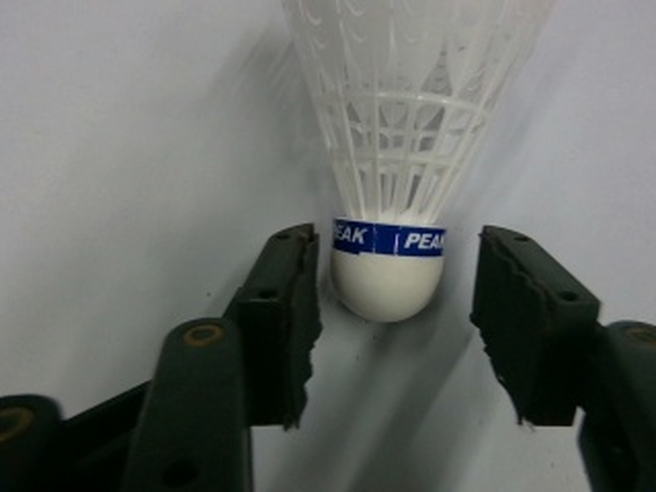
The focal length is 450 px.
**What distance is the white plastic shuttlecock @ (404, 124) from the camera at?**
Around 0.083 metres

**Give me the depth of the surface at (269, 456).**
Around 0.107 metres

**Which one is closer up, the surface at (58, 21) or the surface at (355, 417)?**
The surface at (355, 417)

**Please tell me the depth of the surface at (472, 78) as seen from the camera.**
Around 0.078 metres

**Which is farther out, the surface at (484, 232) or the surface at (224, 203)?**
The surface at (224, 203)

